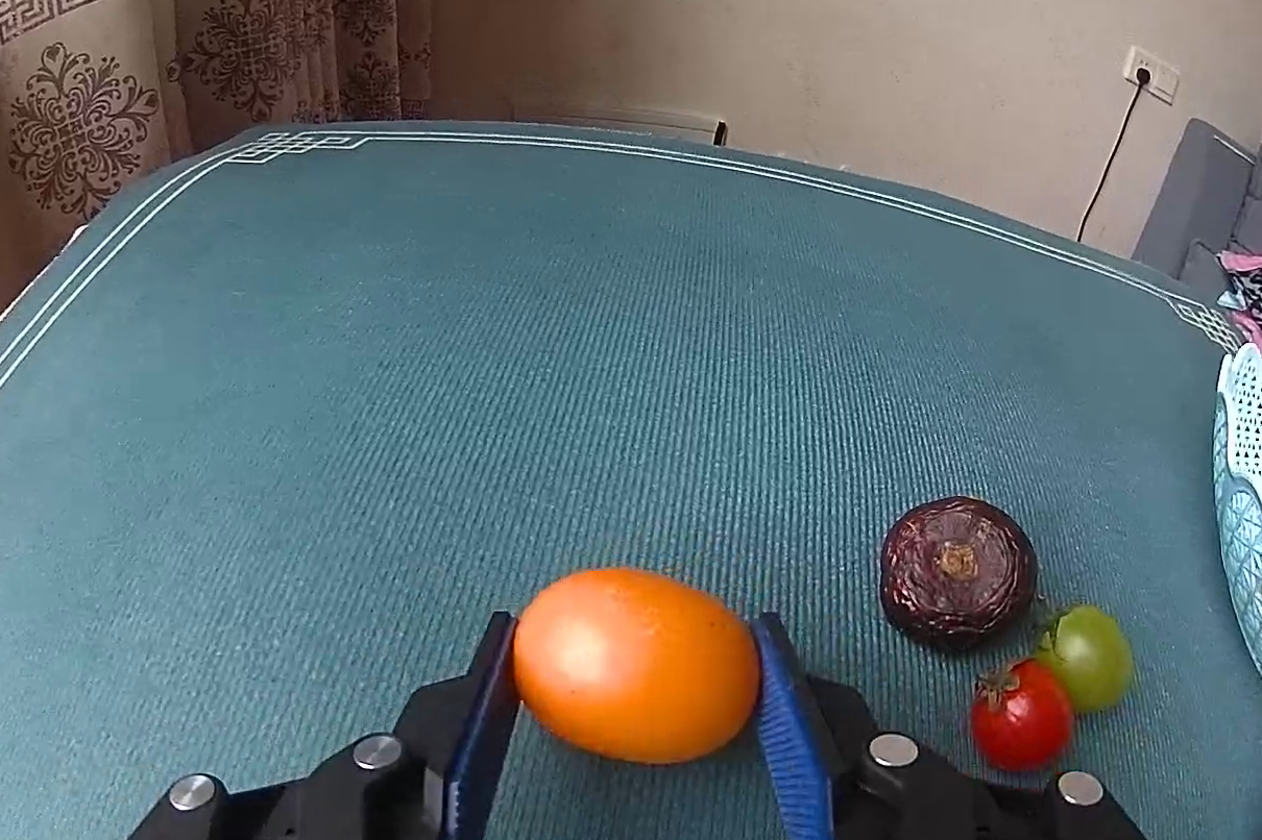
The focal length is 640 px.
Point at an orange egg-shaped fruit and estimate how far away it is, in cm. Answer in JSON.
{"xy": [637, 666], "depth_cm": 9.7}
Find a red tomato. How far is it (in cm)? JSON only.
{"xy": [1021, 714], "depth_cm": 11.7}
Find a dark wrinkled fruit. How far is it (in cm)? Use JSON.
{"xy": [959, 570], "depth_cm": 14.0}
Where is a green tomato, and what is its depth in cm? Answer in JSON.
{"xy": [1091, 658], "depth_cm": 12.4}
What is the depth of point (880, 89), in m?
1.06
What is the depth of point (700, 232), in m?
0.27
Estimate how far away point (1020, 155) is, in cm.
110.8
